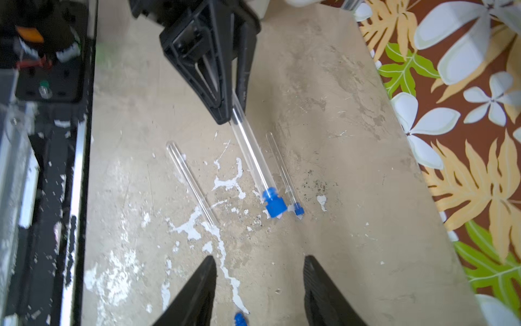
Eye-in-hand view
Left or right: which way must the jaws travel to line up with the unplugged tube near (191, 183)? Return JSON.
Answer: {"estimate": "left"}
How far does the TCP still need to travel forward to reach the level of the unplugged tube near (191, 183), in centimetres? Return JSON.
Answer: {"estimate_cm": 19.3}
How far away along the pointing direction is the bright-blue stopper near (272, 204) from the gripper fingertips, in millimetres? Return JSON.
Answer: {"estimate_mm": 51}
